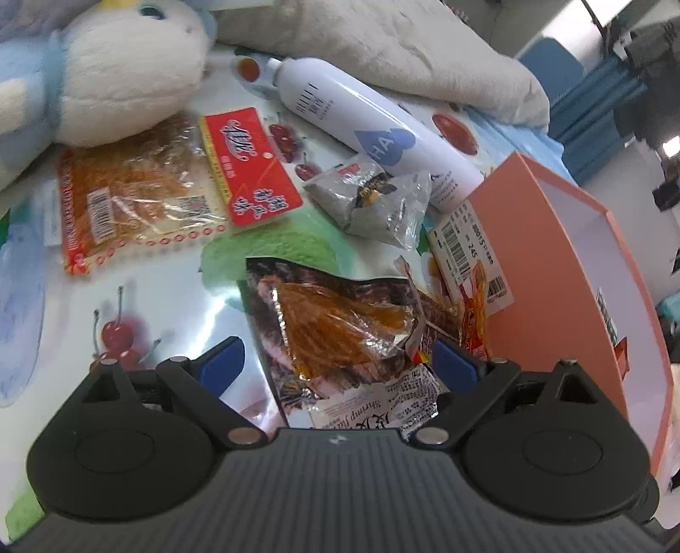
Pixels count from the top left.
Give the depth of the grey cushion located at (403, 51) relative to the camera.
(1) 5.5 cm
(2) 19.2 cm
(3) 35.8 cm
(4) 10.3 cm
Answer:
3
Work out which of point (436, 276) and the plush toy located at (106, 72) is closer to the camera.
(1) point (436, 276)
(2) the plush toy located at (106, 72)
Answer:
2
Find the depth of the orange box located at (552, 238).
(1) 27.0 cm
(2) 17.5 cm
Answer:
2
Tell me how far into the scene point (472, 111) sits, measured from the camera.
(1) 83.0 cm
(2) 50.0 cm
Answer:
2
Which one is more distant from the lens: the white spray bottle located at (374, 128) or the grey packet located at (374, 199)?
(1) the white spray bottle
(2) the grey packet
Answer:
1
Is the fruit-print tablecloth located at (148, 298) less than 30 cm away from where the picture was taken?
(1) Yes
(2) No
Answer:
1
how much further back is point (272, 203) compared to the dark foil snack bag located at (341, 323)
(1) 11.1 cm
(2) 1.6 cm
(3) 5.8 cm
(4) 3.0 cm
Answer:
4
